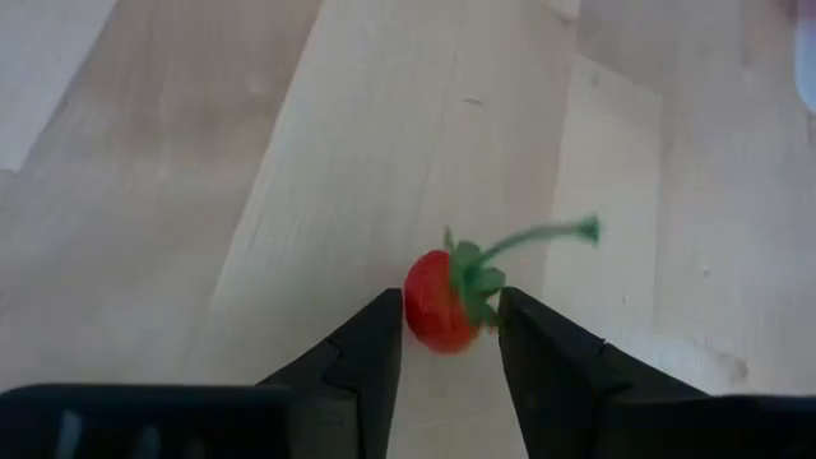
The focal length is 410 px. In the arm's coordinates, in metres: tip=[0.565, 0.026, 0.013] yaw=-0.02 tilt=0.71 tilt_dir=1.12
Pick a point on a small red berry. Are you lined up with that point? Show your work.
Small red berry: pixel (434, 306)
Going straight down, the gripper lands at: (449, 305)
Error right in the picture ≈ -0.005 m
Error up in the picture ≈ -0.001 m
Picture right, in the arm's axes = (cos(yaw), sin(yaw)) = (cos(-0.02), sin(-0.02)) = (1.000, -0.020)
Picture up, in the arm's axes = (-sin(yaw), cos(yaw)) = (0.020, 1.000)
Move = error right × picture right + error up × picture up = -0.005 × (1.000, -0.020) + (-0.001) × (0.020, 1.000) = (-0.005, -0.001) m
Target = tip + move = (0.565, 0.026) + (-0.005, -0.001) = (0.560, 0.025) m
Length of the move = √((-0.005)² + (-0.001)²) = 0.005 m
Lined up (within 0.02 m)? 0.005 < 0.02, so yes
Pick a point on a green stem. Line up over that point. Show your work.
Green stem: pixel (536, 236)
Going straight down, the gripper lands at: (449, 305)
Error right in the picture ≈ 0.037 m
Error up in the picture ≈ 0.025 m
Picture right, in the arm's axes = (cos(yaw), sin(yaw)) = (cos(-0.02), sin(-0.02)) = (1.000, -0.020)
Picture up, in the arm's axes = (-sin(yaw), cos(yaw)) = (0.020, 1.000)
Move = error right × picture right + error up × picture up = 0.037 × (1.000, -0.020) + 0.025 × (0.020, 1.000) = (0.037, 0.024) m
Target = tip + move = (0.565, 0.026) + (0.037, 0.024) = (0.602, 0.050) m
Length of the move = √(0.037² + 0.024²) = 0.044 m
Already lined up (within 0.02 m)? 0.044 ≥ 0.02, so no
